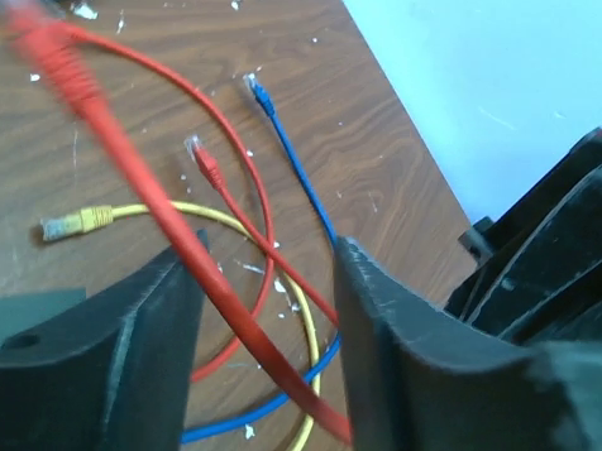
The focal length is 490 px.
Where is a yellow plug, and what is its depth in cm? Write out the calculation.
Pixel: (95, 216)
Edges: (43, 232), (112, 212)
Span in pixels = √((112 − 43)² + (232 − 212)²) = 72 px
Actual span ≈ 4.1 cm
Depth = focal length × actual span / span in pixels = 490 × 4.1 / 72 = 27.9 cm
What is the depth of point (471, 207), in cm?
79.3
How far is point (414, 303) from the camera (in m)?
0.09
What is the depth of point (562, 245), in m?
0.15
